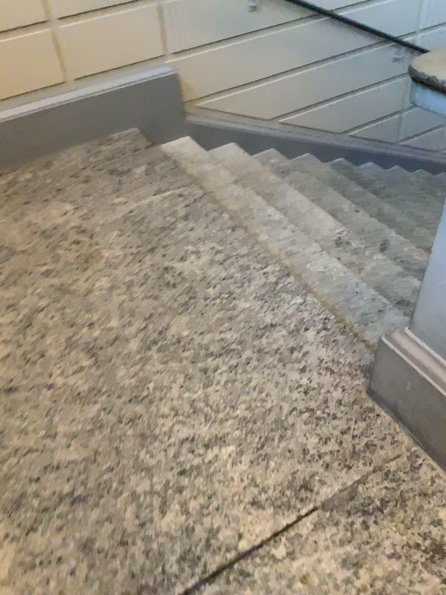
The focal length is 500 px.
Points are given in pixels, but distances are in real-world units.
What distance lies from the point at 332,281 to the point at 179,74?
1.68 metres

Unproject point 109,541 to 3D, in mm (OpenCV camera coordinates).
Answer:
(-292, 647, 1281)

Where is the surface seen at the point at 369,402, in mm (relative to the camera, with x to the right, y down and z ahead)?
(451, 339, 1514)

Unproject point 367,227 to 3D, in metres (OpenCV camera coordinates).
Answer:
(0.85, -0.37, 2.89)

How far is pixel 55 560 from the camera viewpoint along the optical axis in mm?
1259

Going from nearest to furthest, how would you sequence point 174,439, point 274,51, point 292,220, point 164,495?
point 164,495 → point 174,439 → point 292,220 → point 274,51

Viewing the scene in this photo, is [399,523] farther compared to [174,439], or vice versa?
[174,439]

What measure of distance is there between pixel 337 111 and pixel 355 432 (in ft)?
9.73

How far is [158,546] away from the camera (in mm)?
1265

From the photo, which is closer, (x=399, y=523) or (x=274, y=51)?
(x=399, y=523)

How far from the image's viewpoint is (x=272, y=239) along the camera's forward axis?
7.63 ft

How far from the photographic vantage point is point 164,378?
165 cm

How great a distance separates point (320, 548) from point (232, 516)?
23cm

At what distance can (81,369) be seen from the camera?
1699 mm

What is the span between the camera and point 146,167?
2672 mm

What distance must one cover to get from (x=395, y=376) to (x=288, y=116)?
2.66 metres

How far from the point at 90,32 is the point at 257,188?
1211 mm

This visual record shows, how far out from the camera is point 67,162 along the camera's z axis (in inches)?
108

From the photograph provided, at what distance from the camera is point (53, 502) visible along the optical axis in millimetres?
1371

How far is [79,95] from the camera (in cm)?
273

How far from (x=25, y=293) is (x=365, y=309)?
138 centimetres

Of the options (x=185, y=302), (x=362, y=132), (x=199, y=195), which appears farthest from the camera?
(x=362, y=132)

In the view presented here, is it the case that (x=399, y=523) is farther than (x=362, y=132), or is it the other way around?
(x=362, y=132)
